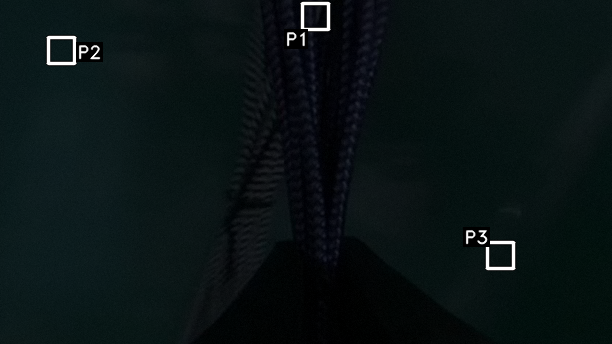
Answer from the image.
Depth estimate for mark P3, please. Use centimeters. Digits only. 15.3
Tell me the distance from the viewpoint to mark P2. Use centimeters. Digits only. 14.4
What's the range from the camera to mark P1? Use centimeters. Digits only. 9.0
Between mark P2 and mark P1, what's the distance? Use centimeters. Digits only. 9.7
